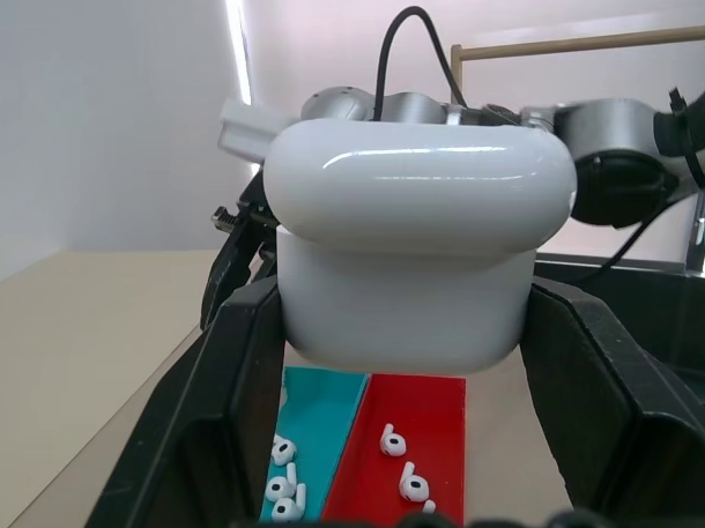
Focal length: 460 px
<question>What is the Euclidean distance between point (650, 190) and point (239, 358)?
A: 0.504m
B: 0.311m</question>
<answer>B</answer>
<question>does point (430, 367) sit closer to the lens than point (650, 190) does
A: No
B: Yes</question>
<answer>B</answer>
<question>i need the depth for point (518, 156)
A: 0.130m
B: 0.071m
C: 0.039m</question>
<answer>B</answer>
